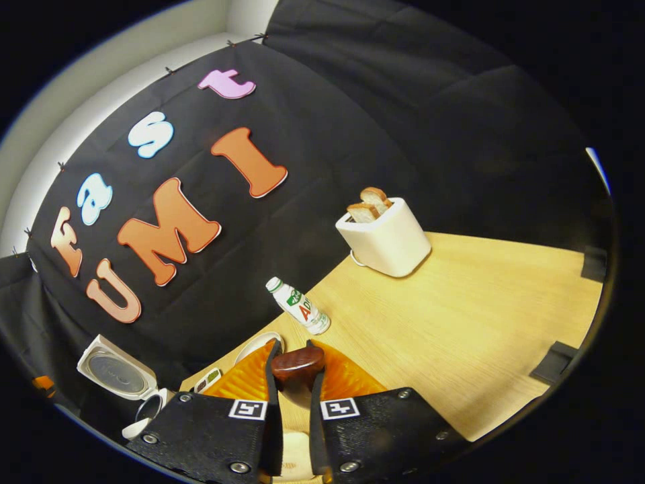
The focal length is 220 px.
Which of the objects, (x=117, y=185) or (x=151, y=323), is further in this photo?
(x=151, y=323)

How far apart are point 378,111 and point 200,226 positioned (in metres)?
0.84

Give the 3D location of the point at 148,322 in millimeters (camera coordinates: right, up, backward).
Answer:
(-733, -396, -639)

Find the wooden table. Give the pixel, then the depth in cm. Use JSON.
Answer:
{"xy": [464, 323], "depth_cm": 24.2}

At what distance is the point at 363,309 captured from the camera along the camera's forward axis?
1.457 feet

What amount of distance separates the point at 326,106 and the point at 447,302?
0.84 m

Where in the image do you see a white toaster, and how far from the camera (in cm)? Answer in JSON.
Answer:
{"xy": [387, 235], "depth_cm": 38.3}

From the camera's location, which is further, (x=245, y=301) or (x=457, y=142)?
(x=245, y=301)

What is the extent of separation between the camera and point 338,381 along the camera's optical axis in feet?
0.28

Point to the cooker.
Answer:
(118, 373)

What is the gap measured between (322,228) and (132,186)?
76.3cm

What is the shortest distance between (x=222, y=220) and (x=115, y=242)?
480mm

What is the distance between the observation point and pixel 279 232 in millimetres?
744

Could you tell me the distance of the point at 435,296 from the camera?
0.33 meters

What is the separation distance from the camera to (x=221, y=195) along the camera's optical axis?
0.67 metres

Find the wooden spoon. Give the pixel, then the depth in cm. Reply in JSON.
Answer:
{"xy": [297, 363], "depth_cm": 9.3}

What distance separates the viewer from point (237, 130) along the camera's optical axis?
647 mm

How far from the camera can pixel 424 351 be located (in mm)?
252

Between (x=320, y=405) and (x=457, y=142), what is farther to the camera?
(x=457, y=142)

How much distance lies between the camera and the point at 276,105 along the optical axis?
2.190 feet

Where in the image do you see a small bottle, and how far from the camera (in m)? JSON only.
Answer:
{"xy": [299, 309], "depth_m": 0.422}

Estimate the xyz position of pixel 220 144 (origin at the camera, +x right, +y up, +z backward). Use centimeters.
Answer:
(-35.1, 40.3, -63.6)
